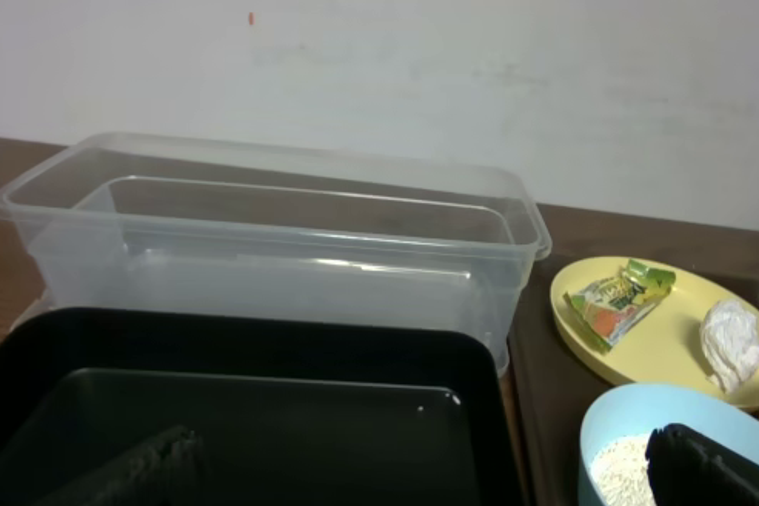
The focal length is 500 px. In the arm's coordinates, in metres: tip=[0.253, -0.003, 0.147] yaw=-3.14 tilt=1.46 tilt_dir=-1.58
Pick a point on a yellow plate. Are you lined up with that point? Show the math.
Yellow plate: at (665, 351)
Spot straight below the gripper: below the picture
Offset right in the picture ≈ 0.206 m
Offset up in the picture ≈ 0.233 m
Picture right, in the arm's axes = (cos(yaw), sin(yaw)) = (cos(-3.14), sin(-3.14)) = (-1.000, -0.002)
Picture up, in the arm's axes = (-sin(yaw), cos(yaw)) = (0.002, -1.000)
Move = offset right × picture right + offset up × picture up = 0.206 × (-1.000, -0.002) + 0.233 × (0.002, -1.000) = (-0.206, -0.233) m
Target = tip + move = (0.253, -0.003) + (-0.206, -0.233) = (0.047, -0.236) m
Distance to move = √((-0.206)² + (-0.233)²) = 0.311 m
Lined up (within 0.02 m)? 0.311 ≥ 0.02, so no
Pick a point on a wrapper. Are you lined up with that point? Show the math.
Wrapper: at (618, 297)
Spot straight below the gripper: below the picture
Offset right in the picture ≈ 0.181 m
Offset up in the picture ≈ 0.286 m
Picture right, in the arm's axes = (cos(yaw), sin(yaw)) = (cos(-3.14), sin(-3.14)) = (-1.000, -0.002)
Picture up, in the arm's axes = (-sin(yaw), cos(yaw)) = (0.002, -1.000)
Move = offset right × picture right + offset up × picture up = 0.181 × (-1.000, -0.002) + 0.286 × (0.002, -1.000) = (-0.180, -0.286) m
Target = tip + move = (0.253, -0.003) + (-0.180, -0.286) = (0.073, -0.289) m
Distance to move = √((-0.180)² + (-0.286)²) = 0.338 m
Lined up (within 0.02 m)? 0.338 ≥ 0.02, so no
